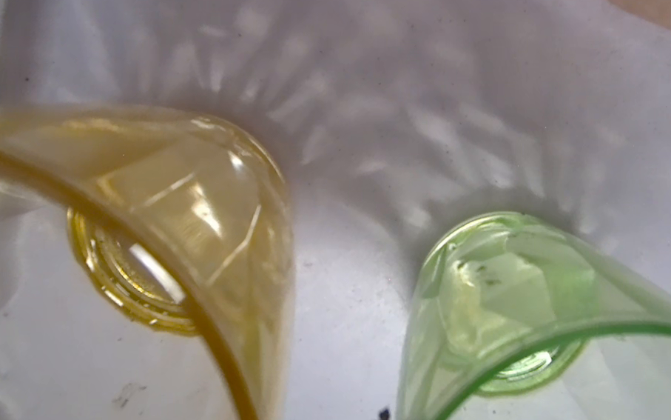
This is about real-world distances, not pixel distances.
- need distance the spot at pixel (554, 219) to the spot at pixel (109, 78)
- about 13.5 centimeters
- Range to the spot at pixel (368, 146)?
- about 14.6 centimeters
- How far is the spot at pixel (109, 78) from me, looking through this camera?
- about 14.6 centimeters
